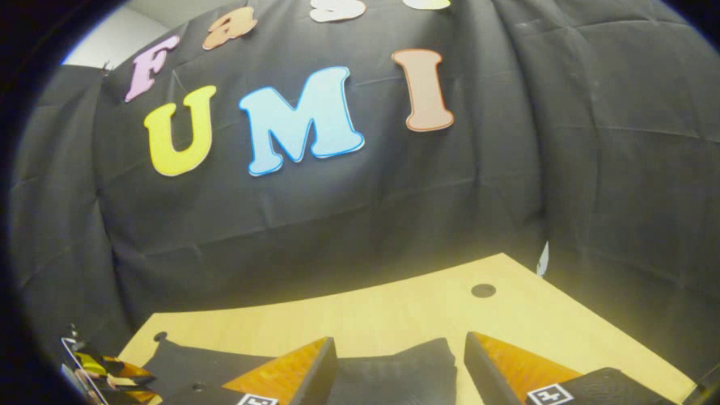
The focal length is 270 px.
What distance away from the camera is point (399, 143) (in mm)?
781

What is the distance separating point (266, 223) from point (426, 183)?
0.514 m

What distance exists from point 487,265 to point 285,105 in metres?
0.792

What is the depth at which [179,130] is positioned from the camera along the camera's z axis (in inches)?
29.81

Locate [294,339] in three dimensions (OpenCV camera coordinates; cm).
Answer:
(-15.2, 33.2, 49.9)

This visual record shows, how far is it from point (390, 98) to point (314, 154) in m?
0.295

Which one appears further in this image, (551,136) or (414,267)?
(414,267)

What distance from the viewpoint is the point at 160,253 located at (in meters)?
0.806

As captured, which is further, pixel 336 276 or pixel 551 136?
pixel 336 276

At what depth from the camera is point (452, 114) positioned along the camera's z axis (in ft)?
2.475

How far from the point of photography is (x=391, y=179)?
80.0 centimetres

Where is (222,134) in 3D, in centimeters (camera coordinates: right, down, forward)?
(-44.7, -26.7, 76.2)

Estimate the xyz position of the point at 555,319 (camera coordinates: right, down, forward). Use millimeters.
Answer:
(358, 229, 345)

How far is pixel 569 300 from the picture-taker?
0.376m

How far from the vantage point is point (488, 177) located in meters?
0.772

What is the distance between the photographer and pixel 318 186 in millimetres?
787

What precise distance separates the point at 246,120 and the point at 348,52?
393mm

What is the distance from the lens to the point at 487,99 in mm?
713

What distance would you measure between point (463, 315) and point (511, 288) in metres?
0.150

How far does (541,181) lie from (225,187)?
1020mm
